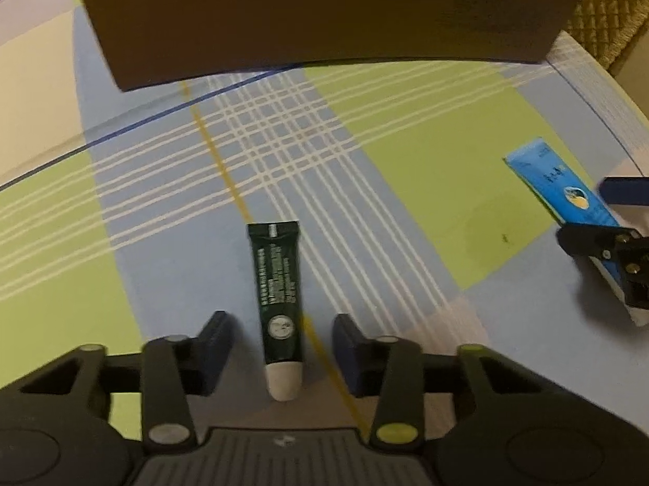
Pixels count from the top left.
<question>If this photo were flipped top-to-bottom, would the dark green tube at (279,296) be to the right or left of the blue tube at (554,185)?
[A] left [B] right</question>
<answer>A</answer>
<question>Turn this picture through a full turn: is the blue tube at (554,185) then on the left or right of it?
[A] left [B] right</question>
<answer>B</answer>
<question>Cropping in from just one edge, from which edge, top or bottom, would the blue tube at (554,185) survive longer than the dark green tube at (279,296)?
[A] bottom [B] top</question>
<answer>A</answer>
